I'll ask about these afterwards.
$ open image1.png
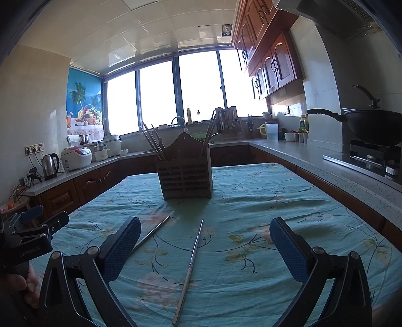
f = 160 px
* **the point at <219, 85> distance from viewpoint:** 225.5 centimetres
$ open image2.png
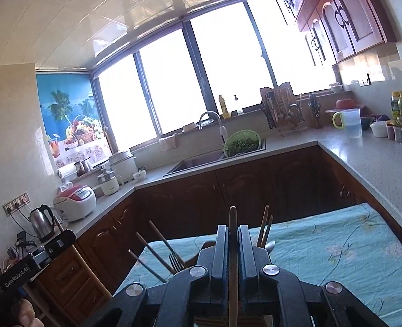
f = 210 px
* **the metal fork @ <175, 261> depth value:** 31.9 centimetres
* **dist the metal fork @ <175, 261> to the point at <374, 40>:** 96.4 centimetres
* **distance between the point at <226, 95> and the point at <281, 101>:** 84.0 centimetres
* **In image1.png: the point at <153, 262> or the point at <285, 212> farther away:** the point at <285, 212>
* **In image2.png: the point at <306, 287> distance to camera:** 5.7 centimetres
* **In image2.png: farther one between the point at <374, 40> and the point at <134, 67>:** the point at <134, 67>
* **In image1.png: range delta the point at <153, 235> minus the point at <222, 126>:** -182.9 centimetres
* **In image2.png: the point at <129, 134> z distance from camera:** 247.9 centimetres
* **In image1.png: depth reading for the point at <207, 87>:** 226.3 centimetres
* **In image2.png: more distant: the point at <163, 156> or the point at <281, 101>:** the point at <163, 156>
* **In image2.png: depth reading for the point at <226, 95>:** 216.4 centimetres
